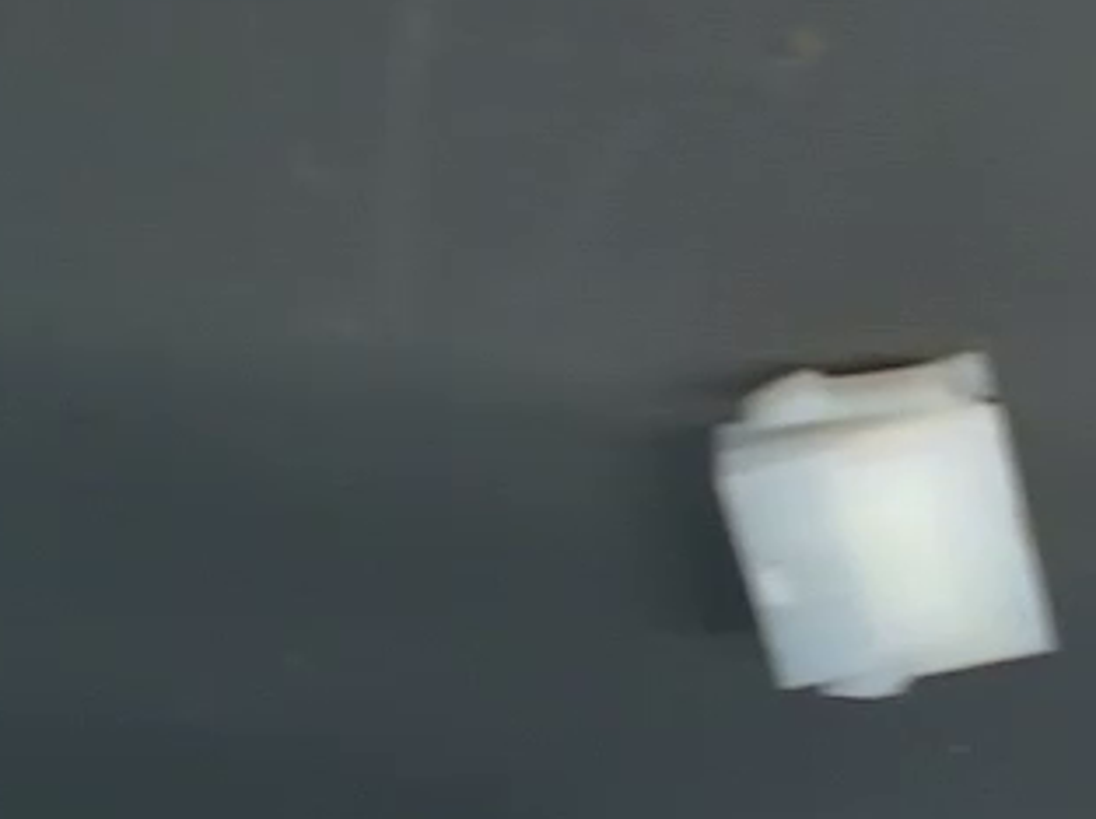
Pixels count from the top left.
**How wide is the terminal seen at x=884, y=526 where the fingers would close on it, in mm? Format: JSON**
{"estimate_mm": 25}

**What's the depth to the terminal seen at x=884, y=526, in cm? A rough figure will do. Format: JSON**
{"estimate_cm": 18}

